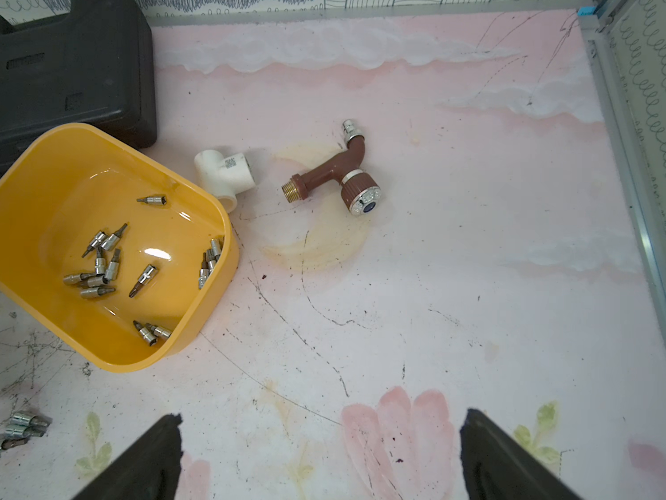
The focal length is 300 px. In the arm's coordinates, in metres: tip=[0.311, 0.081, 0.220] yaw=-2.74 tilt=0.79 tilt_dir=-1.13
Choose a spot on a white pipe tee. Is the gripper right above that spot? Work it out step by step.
White pipe tee: pixel (225, 176)
Going straight down, the gripper lands at: (328, 387)
Gap right in the picture: about -0.107 m
Gap up in the picture: about 0.195 m
Picture right, in the arm's axes = (cos(yaw), sin(yaw)) = (cos(-2.74), sin(-2.74)) = (-0.920, -0.391)
Picture up, in the arm's axes = (-sin(yaw), cos(yaw)) = (0.391, -0.920)
Move = gap right * picture right + gap up * picture up = -0.107 * (-0.920, -0.391) + 0.195 * (0.391, -0.920) = (0.175, -0.138) m
New position = tip + move = (0.311, 0.081) + (0.175, -0.138) = (0.486, -0.057) m
Distance to move = sqrt(0.175^2 + (-0.138)^2) = 0.223 m
Lined up (within 0.02 m)? 0.223 >= 0.02, so no
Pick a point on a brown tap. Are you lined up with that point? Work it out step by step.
Brown tap: pixel (338, 176)
Going straight down, the gripper lands at: (328, 387)
Gap right in the picture: about 0.013 m
Gap up in the picture: about 0.201 m
Picture right, in the arm's axes = (cos(yaw), sin(yaw)) = (cos(-2.74), sin(-2.74)) = (-0.920, -0.391)
Picture up, in the arm's axes = (-sin(yaw), cos(yaw)) = (0.391, -0.920)
Move = gap right * picture right + gap up * picture up = 0.013 * (-0.920, -0.391) + 0.201 * (0.391, -0.920) = (0.067, -0.190) m
New position = tip + move = (0.311, 0.081) + (0.067, -0.190) = (0.378, -0.109) m
Distance to move = sqrt(0.067^2 + (-0.190)^2) = 0.201 m
Lined up (within 0.02 m)? 0.201 >= 0.02, so no
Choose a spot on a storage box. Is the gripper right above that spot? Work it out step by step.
Storage box: pixel (34, 182)
Going straight down, the gripper lands at: (328, 387)
Gap right in the picture: about -0.311 m
Gap up in the picture: about 0.188 m
Picture right, in the arm's axes = (cos(yaw), sin(yaw)) = (cos(-2.74), sin(-2.74)) = (-0.920, -0.391)
Picture up, in the arm's axes = (-sin(yaw), cos(yaw)) = (0.391, -0.920)
Move = gap right * picture right + gap up * picture up = -0.311 * (-0.920, -0.391) + 0.188 * (0.391, -0.920) = (0.360, -0.051) m
New position = tip + move = (0.311, 0.081) + (0.360, -0.051) = (0.671, 0.030) m
Distance to move = sqrt(0.360^2 + (-0.051)^2) = 0.364 m
Lined up (within 0.02 m)? 0.364 >= 0.02, so no
